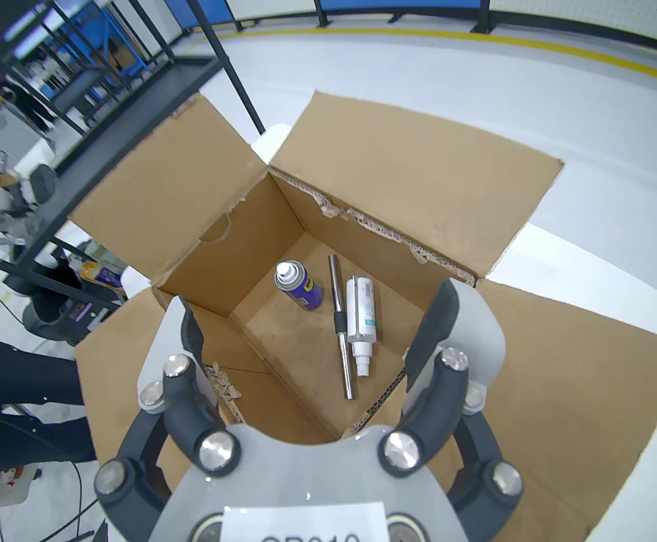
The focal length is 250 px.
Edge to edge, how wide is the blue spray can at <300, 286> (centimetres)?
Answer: 3.9 centimetres
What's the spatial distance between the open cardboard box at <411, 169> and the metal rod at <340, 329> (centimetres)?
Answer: 22.7 centimetres
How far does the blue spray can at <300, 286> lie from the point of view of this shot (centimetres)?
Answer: 32.3 centimetres
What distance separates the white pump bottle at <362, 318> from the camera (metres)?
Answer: 0.334 metres
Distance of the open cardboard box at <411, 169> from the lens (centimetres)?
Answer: 24.9 centimetres
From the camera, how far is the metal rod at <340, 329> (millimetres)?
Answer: 357 millimetres
